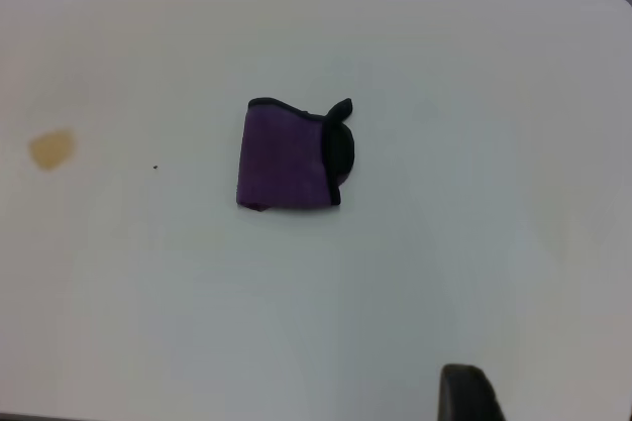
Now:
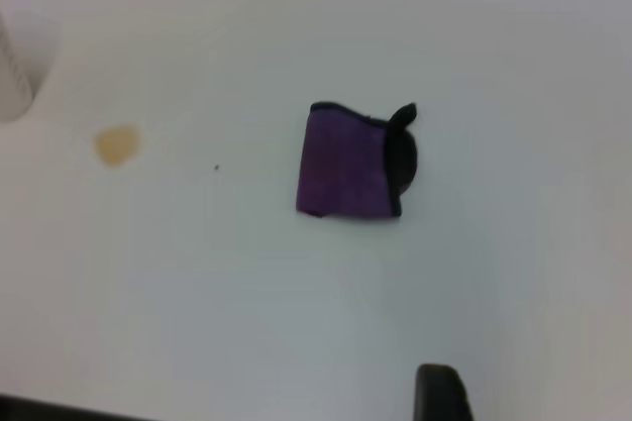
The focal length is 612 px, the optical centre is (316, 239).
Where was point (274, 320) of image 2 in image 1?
[219, 311]
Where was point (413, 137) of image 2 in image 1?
[350, 131]
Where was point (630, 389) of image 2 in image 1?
[569, 355]
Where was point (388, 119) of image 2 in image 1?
[324, 114]
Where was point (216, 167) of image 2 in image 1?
[154, 167]
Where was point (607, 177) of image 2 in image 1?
[534, 160]
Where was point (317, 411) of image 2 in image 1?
[266, 397]
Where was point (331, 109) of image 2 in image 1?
[269, 105]
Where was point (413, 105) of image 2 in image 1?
[349, 100]
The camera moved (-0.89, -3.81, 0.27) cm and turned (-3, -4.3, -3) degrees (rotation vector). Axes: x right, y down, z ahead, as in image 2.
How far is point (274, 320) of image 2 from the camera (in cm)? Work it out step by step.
Same point in image 1: (219, 311)
Lens distortion: small
Without the rotation = (219, 311) rotated by (3, 4.3, 3) degrees = (263, 274)
Disparity in y = 274 - 320 = -46 px
Pixels from centre = 274 - 239 = 35 px
Depth = (focal length × move down - pixels from centre × move ahead) / disparity = (612 × (-3.81) - 35 × 0.27) / (-46) = (-2331.72 - 9.45) / (-46) = -2341.17 / (-46) = 50.9 cm
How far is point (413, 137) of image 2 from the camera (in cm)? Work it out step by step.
Same point in image 1: (350, 131)
Lens distortion: small
Without the rotation = (350, 131) rotated by (3, 4.3, 3) degrees = (404, 100)
Disparity in y = 100 - 137 = -37 px
Pixels from centre = 100 - 239 = -139 px
Depth = (focal length × move down - pixels from centre × move ahead) / disparity = (612 × (-3.81) - (-139) × 0.27) / (-37) = (-2331.72 - (-37.53)) / (-37) = -2294.19 / (-37) = 62.0 cm
